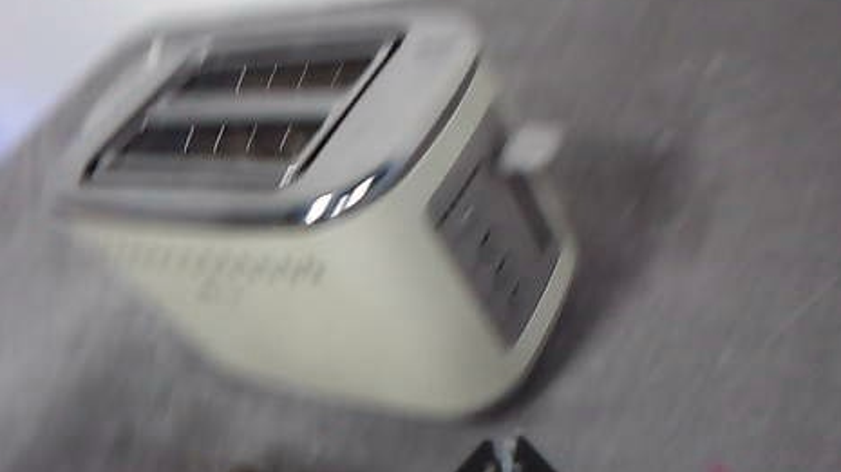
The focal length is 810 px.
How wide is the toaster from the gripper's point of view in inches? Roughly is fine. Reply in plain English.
Something like 11 inches.
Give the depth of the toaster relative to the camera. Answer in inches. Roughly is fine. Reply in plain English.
The toaster sits about 14 inches away.
